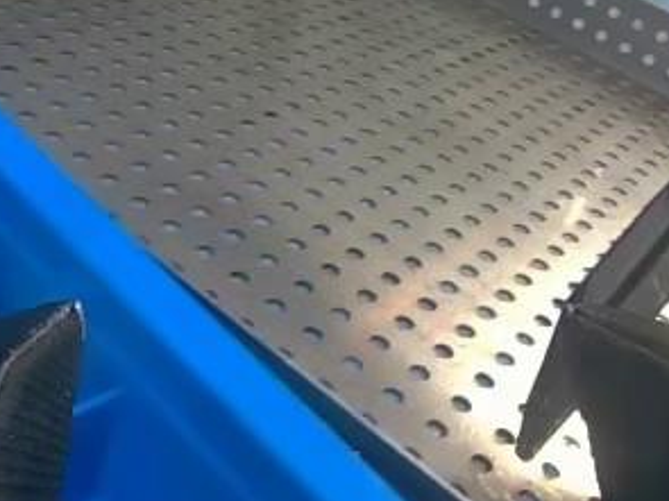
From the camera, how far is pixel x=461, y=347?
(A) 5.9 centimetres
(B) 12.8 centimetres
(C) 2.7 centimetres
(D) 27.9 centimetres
(D)
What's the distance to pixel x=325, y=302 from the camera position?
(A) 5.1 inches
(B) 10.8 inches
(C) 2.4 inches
(B)
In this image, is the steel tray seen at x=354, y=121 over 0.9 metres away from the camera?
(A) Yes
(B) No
(B)
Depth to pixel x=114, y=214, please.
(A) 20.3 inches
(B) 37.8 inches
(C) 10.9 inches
(C)
